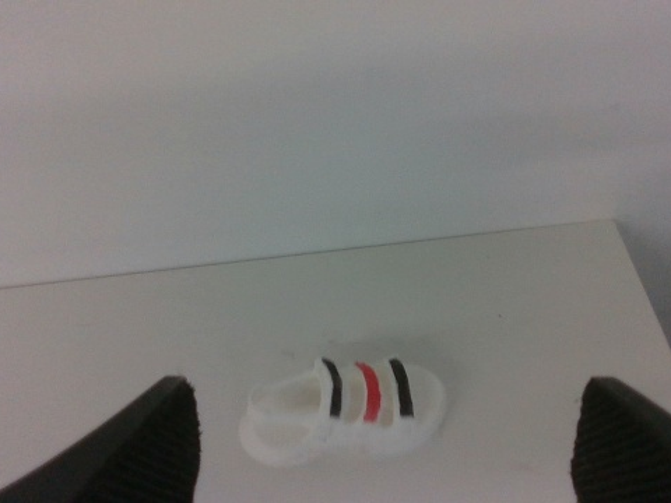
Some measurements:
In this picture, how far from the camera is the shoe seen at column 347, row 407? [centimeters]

39.1 cm

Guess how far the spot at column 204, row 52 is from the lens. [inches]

15.7 in

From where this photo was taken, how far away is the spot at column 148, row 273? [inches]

22.2 in

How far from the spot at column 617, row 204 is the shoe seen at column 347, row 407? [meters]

0.291 m

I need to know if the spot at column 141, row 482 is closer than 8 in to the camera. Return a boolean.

true

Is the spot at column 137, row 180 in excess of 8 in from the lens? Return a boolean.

true

